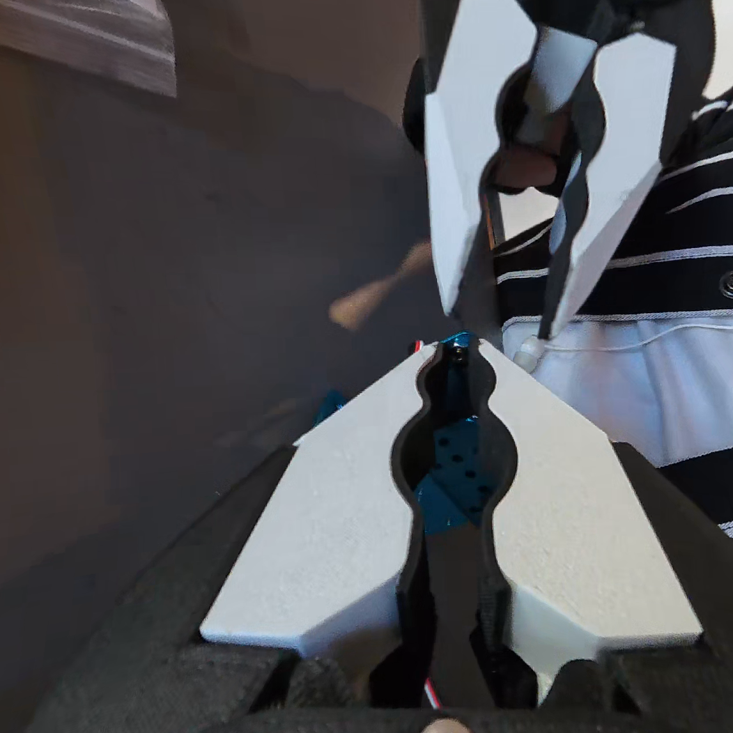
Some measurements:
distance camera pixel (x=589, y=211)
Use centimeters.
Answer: Around 14.3 centimeters
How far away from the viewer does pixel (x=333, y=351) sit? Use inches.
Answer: Around 7.5 inches
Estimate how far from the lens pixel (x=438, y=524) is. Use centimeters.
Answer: Around 17.6 centimeters
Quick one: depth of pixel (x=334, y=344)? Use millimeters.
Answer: Around 191 millimeters
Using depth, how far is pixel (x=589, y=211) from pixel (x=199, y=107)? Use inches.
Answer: Around 4.9 inches
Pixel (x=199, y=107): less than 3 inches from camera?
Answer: Nope
